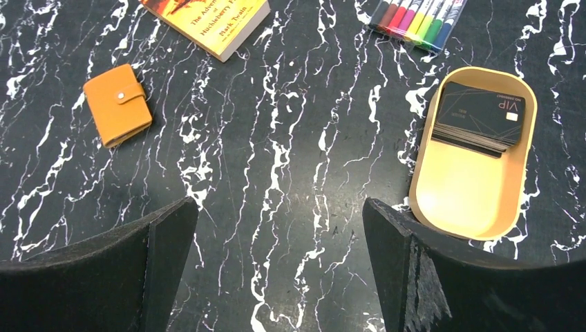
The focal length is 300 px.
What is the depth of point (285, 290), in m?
0.349
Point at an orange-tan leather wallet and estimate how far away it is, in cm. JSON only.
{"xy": [115, 93], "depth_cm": 41.9}
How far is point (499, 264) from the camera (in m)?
0.062
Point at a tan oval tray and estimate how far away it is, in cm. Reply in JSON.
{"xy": [468, 183], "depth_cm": 34.5}
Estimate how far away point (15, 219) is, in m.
0.413
